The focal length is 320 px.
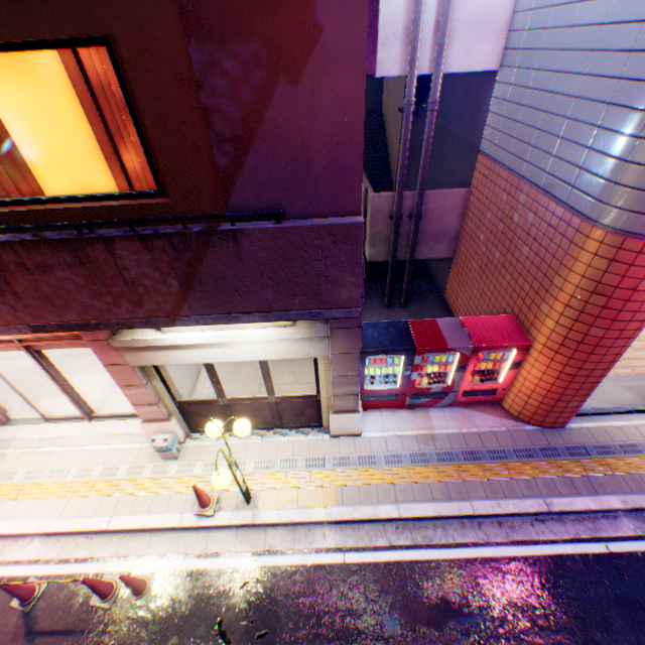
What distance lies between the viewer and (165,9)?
10.1 ft

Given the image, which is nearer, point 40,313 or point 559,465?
point 40,313

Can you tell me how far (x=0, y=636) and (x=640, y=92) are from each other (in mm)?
12073

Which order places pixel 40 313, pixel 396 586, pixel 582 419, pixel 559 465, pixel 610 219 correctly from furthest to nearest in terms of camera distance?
pixel 582 419, pixel 559 465, pixel 396 586, pixel 610 219, pixel 40 313

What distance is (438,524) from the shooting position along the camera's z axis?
6.04 metres

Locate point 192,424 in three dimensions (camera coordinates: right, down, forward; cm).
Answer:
(-292, 231, 727)

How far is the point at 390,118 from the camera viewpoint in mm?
11406

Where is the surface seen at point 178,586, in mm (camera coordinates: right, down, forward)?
(-2467, 4526, 5539)

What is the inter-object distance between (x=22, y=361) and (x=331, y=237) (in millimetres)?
11250

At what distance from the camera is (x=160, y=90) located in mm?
3488

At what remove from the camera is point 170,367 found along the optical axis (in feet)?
23.8

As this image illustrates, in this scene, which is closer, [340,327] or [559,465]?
[340,327]

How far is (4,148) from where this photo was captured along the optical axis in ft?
13.6

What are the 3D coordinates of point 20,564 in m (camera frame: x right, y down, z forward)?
(-5.50, 4.42, 5.88)

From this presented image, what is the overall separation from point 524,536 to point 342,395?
13.5 ft

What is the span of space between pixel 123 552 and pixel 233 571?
2.13 meters

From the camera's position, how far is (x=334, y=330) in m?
5.25

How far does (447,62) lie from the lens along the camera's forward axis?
6.96 metres

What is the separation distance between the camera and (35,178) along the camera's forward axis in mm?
4383

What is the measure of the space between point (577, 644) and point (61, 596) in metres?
8.28

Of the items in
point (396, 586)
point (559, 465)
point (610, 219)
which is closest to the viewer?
point (610, 219)

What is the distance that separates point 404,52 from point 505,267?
5.07m
